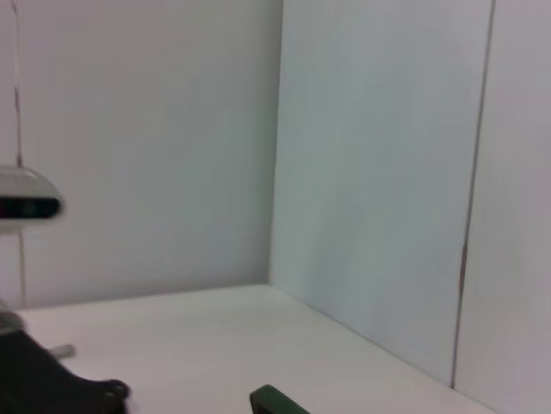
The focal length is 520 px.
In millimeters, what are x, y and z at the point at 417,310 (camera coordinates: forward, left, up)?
(590, -153, -114)

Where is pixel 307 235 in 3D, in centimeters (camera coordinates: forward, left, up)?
(79.4, -4.0, -4.2)

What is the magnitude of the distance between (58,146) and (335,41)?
1.321 feet

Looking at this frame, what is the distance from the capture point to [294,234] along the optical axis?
32.65 inches

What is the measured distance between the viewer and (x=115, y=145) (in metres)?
0.762

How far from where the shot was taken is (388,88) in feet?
2.015

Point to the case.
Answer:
[278,402]

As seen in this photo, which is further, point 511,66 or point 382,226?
point 382,226

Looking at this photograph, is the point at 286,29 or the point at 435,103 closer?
the point at 435,103

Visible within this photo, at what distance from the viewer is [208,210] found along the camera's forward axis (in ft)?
2.848

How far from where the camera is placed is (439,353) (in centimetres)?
56.6

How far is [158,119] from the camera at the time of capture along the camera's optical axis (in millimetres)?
786

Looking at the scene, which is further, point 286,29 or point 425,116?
point 286,29

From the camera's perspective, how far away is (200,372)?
609mm

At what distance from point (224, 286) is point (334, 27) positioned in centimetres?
47.3

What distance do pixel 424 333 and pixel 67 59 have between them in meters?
0.569

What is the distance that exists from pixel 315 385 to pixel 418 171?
0.263 m

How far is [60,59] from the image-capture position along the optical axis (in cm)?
69.7
